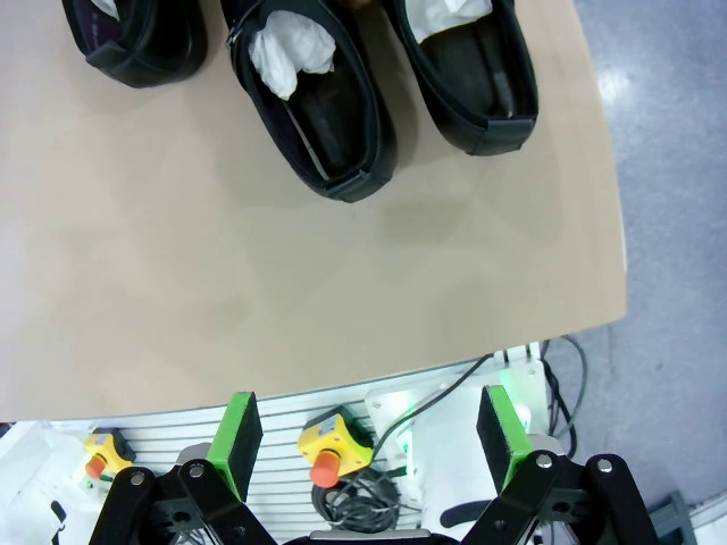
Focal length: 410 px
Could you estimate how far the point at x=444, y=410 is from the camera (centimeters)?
Maybe 49.5 centimeters.
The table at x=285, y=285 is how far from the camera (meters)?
That's 0.350 meters.
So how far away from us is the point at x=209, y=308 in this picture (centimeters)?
Close to 36.9 centimeters.
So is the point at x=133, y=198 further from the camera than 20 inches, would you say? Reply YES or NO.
NO.
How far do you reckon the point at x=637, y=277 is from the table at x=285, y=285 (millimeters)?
It comes to 1260 millimeters.
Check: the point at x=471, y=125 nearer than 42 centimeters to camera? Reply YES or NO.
YES.
